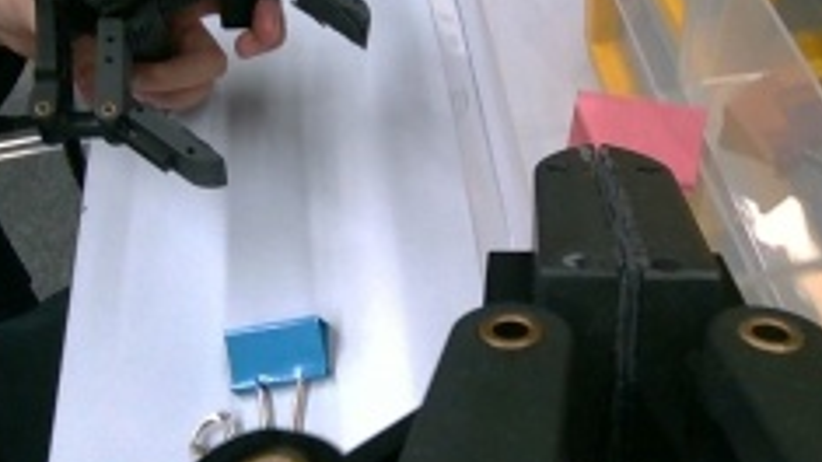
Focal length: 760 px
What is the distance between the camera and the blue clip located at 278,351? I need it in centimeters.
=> 33.0 cm
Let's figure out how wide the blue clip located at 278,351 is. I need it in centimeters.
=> 2.8 cm
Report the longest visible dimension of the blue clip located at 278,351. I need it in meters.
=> 0.041 m
